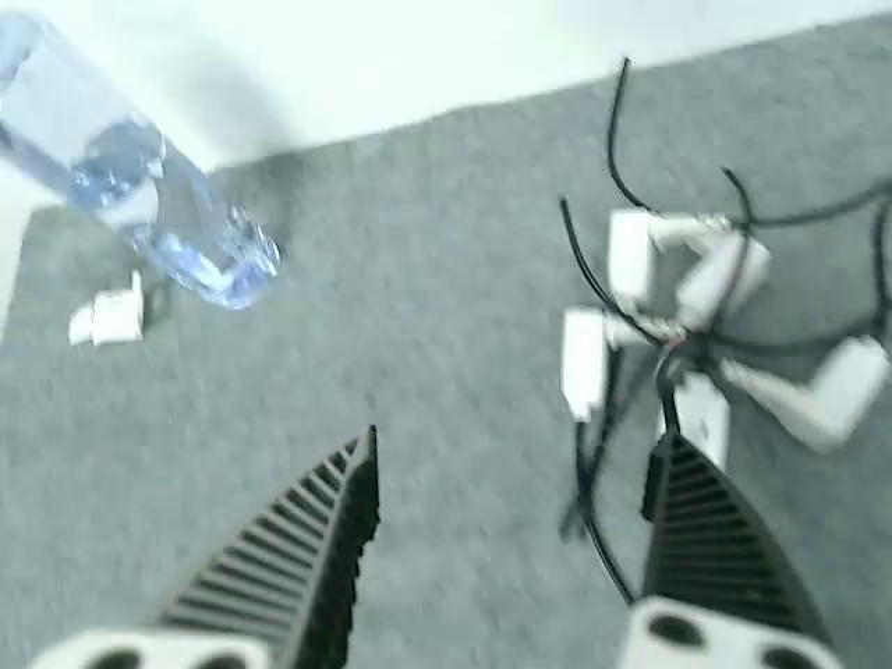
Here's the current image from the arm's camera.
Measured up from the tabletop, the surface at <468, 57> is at 38 millimetres.
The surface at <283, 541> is 260 millimetres above the tabletop.
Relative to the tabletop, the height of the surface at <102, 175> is 147 millimetres.
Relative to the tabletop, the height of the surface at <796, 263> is 0 millimetres.
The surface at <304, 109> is 32 millimetres above the tabletop.
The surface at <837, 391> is 29 millimetres above the tabletop.
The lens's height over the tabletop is 350 millimetres.
